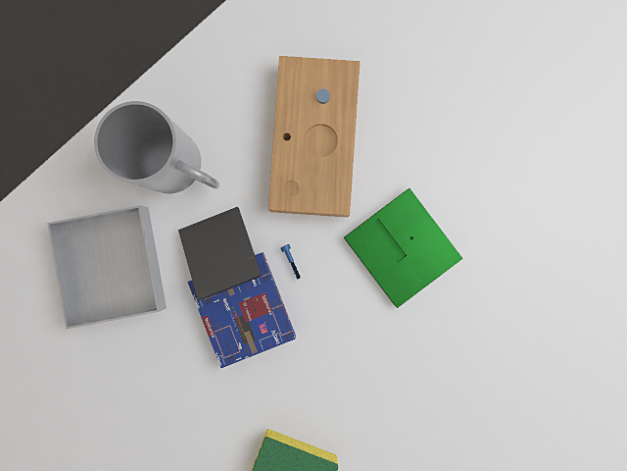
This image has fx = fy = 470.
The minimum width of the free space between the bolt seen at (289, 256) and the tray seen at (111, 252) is 0.143 m.
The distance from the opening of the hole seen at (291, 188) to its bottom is 0.004 m.
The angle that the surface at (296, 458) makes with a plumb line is 90°.
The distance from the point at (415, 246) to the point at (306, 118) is 0.189 m.
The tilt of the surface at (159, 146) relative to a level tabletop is 0°.
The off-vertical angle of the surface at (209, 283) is 71°.
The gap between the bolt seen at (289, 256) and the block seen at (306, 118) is 0.035 m.
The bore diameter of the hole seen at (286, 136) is 0.009 m.
